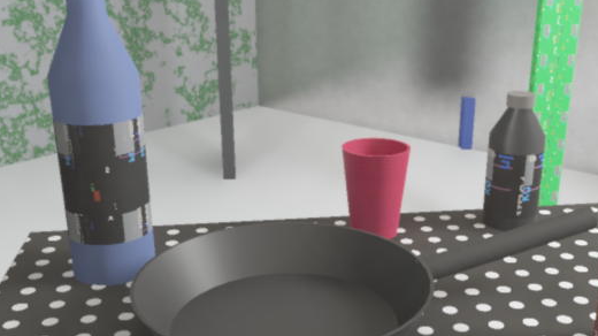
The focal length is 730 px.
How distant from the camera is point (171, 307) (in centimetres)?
61.2

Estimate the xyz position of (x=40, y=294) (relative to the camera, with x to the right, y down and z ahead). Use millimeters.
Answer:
(-230, 113, 662)

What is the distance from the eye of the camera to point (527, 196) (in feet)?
2.54

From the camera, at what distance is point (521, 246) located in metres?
0.62

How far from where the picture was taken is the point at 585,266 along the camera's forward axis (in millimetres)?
699

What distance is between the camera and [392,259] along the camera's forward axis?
2.104 feet

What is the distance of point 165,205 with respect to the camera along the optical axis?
2.80m

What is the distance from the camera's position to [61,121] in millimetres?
638

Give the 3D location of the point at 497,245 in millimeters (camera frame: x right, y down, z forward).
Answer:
(171, 67, 619)

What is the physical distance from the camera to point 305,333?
58.0 cm

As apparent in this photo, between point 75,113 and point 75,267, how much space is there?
5.92 inches
